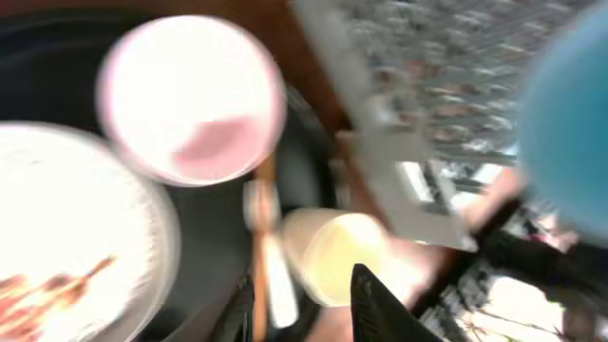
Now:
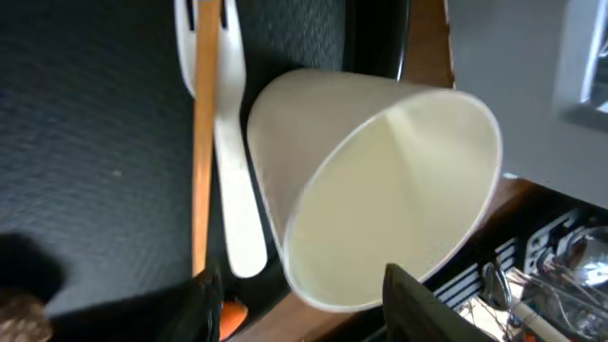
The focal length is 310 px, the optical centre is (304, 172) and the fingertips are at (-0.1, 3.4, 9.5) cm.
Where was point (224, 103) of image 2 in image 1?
[272, 230]
